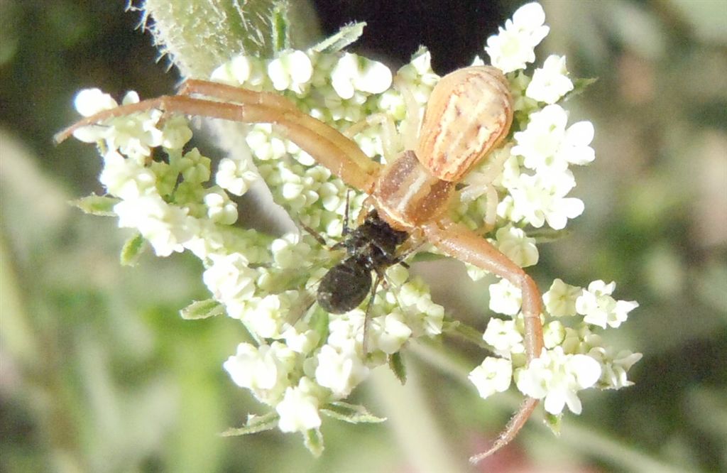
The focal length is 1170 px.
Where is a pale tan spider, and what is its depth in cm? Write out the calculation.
Pixel: (400, 179)
Endpoints: (189, 81), (539, 292)
Span in the image = √((539 − 189)² + (292 − 81)²) = 409 px
Physical span ≈ 1.5 cm
Depth = focal length × physical span ÷ span in the image = 1170 × 1.5 ÷ 409 = 4.3 cm
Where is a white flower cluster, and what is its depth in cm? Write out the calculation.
Pixel: (287, 260)
Endpoints: (214, 73), (342, 396)
Span in the image = √((342 − 214)² + (396 − 73)²) = 347 px
Physical span ≈ 1.2 cm
Depth = focal length × physical span ÷ span in the image = 1170 × 1.2 ÷ 347 = 4.0 cm
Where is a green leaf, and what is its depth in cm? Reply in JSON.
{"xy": [351, 413], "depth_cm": 4.0}
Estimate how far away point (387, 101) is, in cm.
4.3
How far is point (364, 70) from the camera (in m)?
0.04
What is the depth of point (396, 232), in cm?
4.4
